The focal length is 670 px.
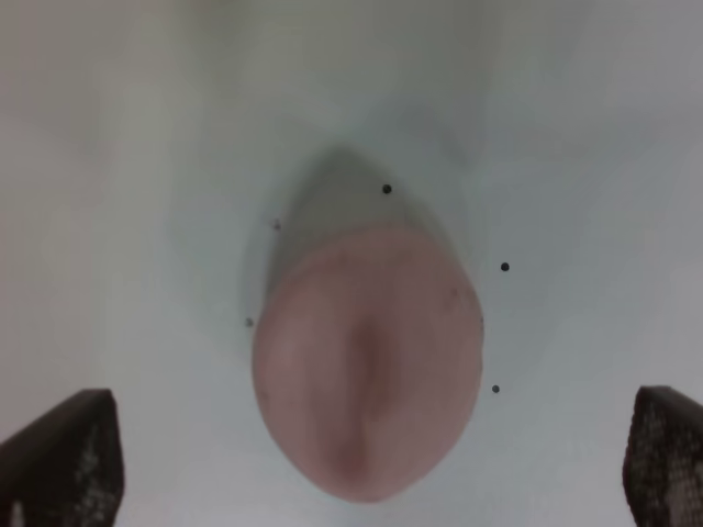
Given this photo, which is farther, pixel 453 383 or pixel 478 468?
pixel 478 468

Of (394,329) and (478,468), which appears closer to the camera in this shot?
(394,329)

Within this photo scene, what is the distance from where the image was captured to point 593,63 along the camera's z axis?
0.624 ft

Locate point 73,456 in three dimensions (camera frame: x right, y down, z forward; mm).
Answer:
(-40, 27, 97)

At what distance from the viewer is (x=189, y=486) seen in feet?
0.726

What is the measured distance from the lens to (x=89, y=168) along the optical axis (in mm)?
194

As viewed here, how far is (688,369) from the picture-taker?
21.4cm

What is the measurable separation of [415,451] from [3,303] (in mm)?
131

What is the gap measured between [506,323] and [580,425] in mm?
44

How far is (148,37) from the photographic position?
0.186 meters

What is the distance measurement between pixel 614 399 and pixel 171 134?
15.9 centimetres

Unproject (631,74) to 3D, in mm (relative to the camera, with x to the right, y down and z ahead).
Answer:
(78, -54, 191)

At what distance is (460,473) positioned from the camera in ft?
0.729

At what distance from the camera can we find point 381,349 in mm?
169

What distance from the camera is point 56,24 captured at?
0.607ft

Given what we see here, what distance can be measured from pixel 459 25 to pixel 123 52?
93 mm

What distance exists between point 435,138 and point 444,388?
7.1 cm

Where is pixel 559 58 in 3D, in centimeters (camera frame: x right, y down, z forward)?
(5.8, -5.8, 18.9)

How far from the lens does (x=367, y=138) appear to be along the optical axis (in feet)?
0.633

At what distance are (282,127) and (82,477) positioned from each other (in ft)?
0.387
